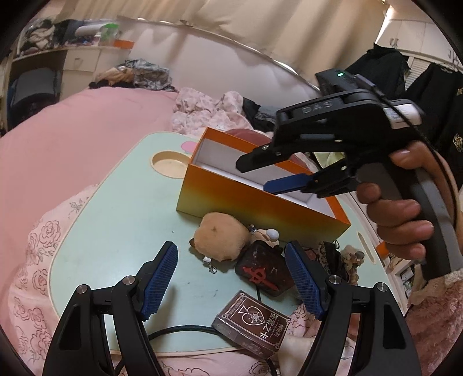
(1) the small plush toy near [220, 237], width
I need it in millimetres.
Solution: 49
(2) Calculate the distance from the orange box near [214, 186] to the small plush toy near [220, 237]. I need it in millimetres.
Solution: 51
